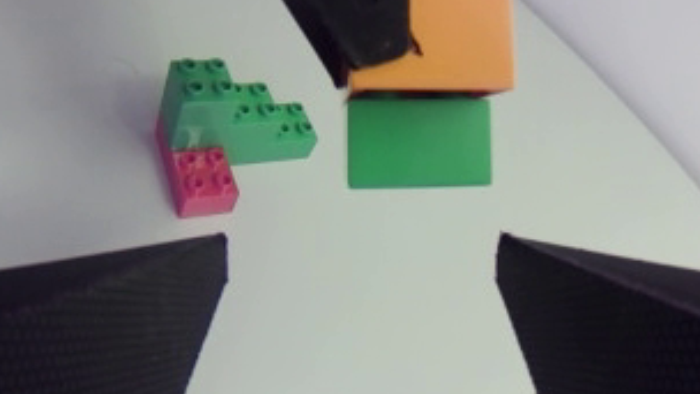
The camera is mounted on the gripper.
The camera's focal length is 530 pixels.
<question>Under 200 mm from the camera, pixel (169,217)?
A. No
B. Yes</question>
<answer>A</answer>
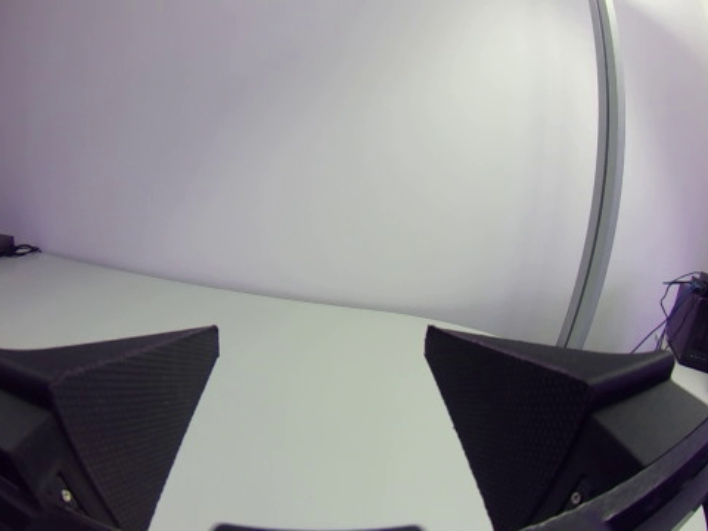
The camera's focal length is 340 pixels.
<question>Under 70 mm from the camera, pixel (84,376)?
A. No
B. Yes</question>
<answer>B</answer>
